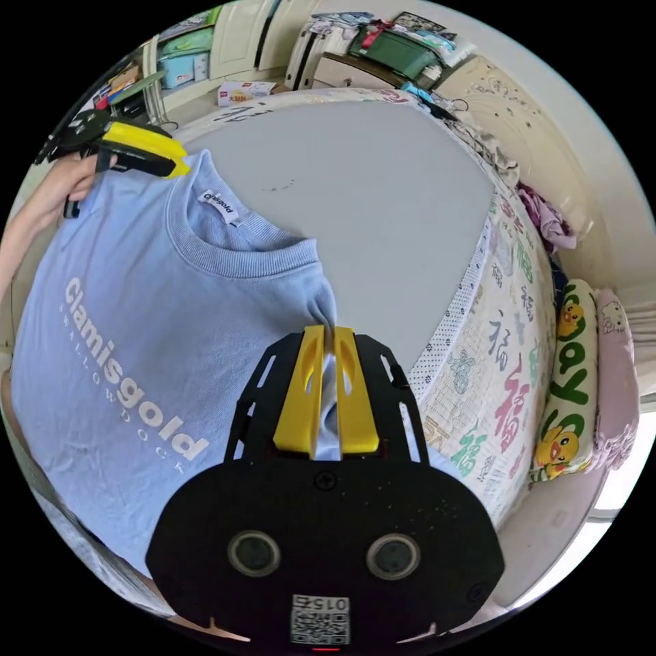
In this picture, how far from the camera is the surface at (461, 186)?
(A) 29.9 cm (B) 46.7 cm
B
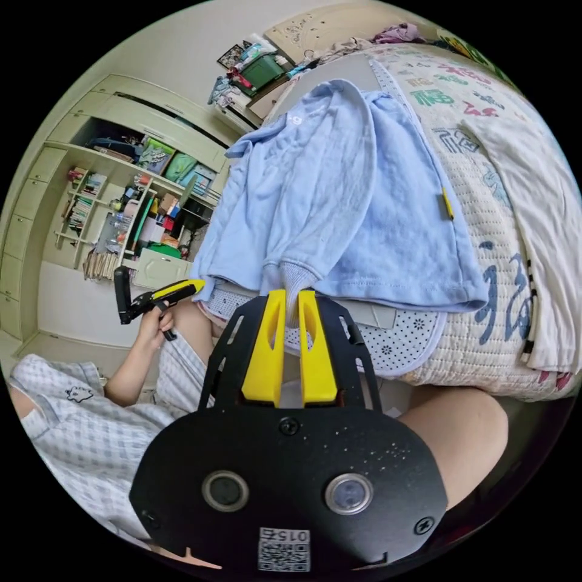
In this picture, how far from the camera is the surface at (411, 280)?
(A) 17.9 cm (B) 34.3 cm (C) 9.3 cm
A
